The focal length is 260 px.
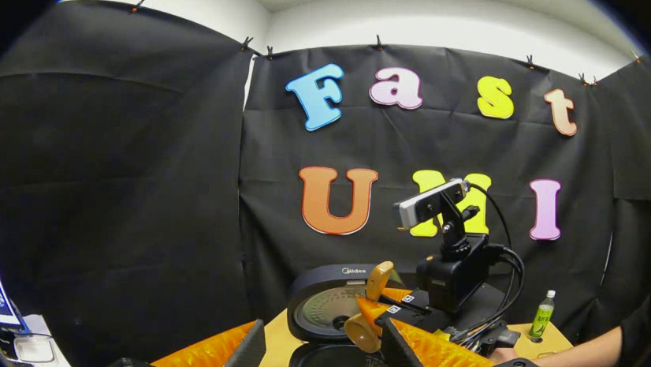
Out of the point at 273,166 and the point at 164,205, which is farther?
the point at 273,166

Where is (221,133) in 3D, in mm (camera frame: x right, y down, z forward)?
(-423, -242, 962)

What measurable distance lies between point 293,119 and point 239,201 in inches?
17.95

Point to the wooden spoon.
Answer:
(370, 316)

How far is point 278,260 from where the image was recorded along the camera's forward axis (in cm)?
98.9

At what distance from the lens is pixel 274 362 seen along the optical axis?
1.535 feet

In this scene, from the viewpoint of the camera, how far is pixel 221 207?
944mm

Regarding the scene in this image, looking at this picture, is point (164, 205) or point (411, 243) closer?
point (164, 205)

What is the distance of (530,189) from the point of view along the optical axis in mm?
763

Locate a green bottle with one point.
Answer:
[542,316]

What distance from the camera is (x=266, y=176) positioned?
103.0 centimetres

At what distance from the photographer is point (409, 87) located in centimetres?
94.2

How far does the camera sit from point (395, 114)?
37.56 inches

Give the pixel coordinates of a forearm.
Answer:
[579,359]

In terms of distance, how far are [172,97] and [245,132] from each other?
38.2cm

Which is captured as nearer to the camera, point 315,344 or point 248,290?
point 315,344

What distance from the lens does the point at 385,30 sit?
103.3 cm

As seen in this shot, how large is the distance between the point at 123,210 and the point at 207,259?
15.76 inches

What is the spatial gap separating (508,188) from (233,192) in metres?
1.120

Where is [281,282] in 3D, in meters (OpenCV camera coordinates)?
(-0.189, 0.467, 0.976)
